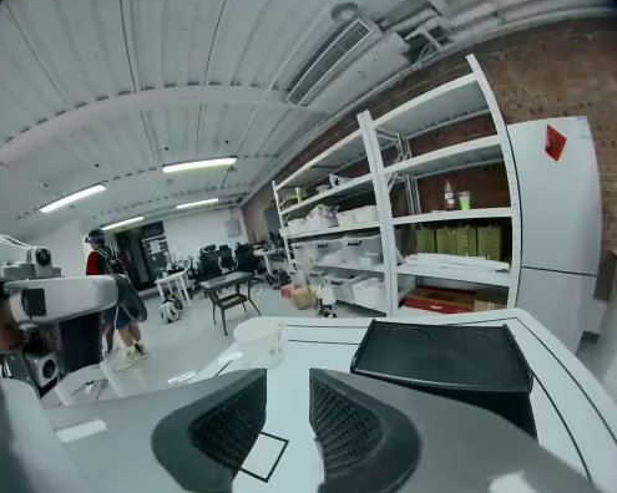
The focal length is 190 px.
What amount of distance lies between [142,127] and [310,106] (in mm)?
2238

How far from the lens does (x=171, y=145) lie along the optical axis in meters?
2.488

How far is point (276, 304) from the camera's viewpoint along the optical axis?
9.657 feet

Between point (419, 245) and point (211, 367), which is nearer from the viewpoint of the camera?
point (211, 367)

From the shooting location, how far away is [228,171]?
3.464m

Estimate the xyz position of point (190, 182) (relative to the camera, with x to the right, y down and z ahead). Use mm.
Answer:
(-2925, -1713, 4194)

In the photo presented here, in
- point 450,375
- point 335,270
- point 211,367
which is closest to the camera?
point 450,375

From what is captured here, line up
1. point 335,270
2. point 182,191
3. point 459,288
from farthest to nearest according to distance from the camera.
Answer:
point 182,191 → point 335,270 → point 459,288

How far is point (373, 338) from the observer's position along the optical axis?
300 millimetres

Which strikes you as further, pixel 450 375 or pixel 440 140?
pixel 440 140

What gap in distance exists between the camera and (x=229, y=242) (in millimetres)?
5842

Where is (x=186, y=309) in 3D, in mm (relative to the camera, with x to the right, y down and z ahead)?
(-2537, 1262, 3297)

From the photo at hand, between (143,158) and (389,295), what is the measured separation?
4.150 metres

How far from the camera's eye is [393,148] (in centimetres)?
206.4

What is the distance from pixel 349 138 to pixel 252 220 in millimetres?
4744

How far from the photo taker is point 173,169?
8.434 ft

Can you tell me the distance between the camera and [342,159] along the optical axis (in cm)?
242.2

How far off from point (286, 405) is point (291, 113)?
3.510m

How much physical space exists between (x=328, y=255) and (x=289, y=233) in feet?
3.128

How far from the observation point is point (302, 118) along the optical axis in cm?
300.9

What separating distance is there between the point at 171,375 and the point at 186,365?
195 millimetres

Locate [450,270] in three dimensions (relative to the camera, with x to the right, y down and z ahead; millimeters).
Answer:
(1083, 152, 1274)

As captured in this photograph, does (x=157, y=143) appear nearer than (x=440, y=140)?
No
